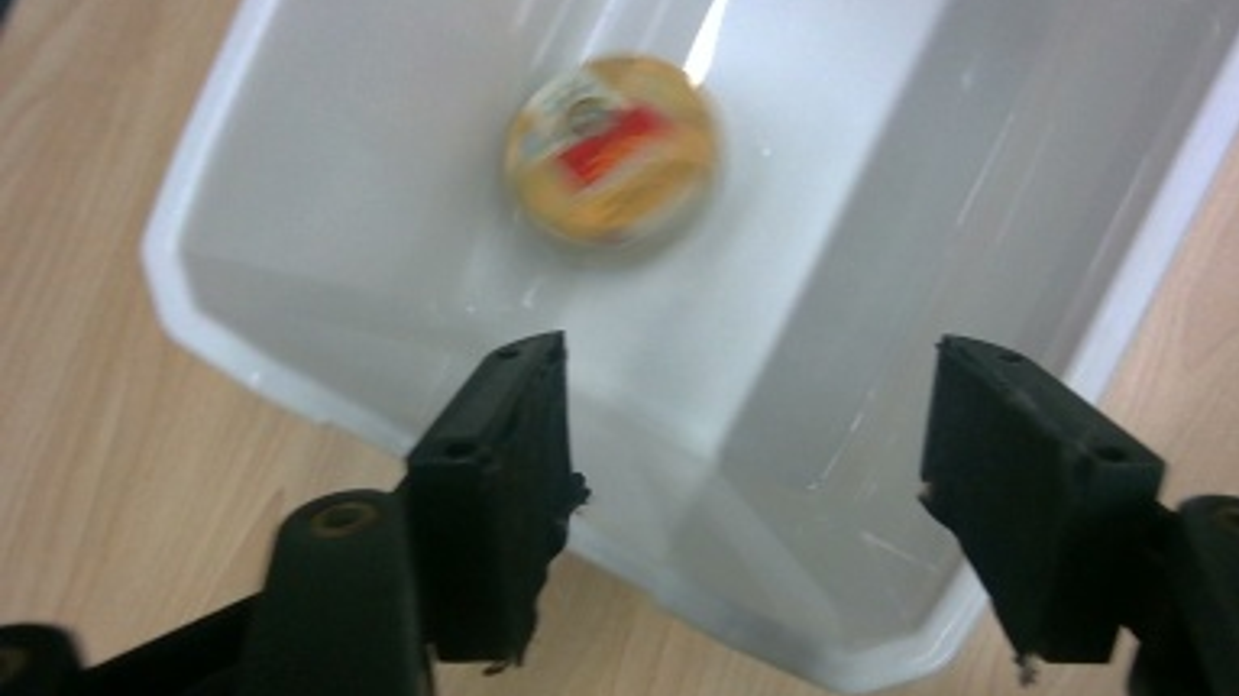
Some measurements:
What's the camera's distance to the small round yellow container located at (613, 147)? Roughly is fine. Answer: By my estimate, the small round yellow container located at (613, 147) is 238 millimeters from the camera.
Let me know whether the small round yellow container located at (613, 147) exceeds 40 millimeters in width. Write 1 for yes and 0 for no. Answer: 1
depth from camera for the white bin located at (978, 124)
Roughly is fine. Answer: The white bin located at (978, 124) appears at a camera distance of 247 millimeters.
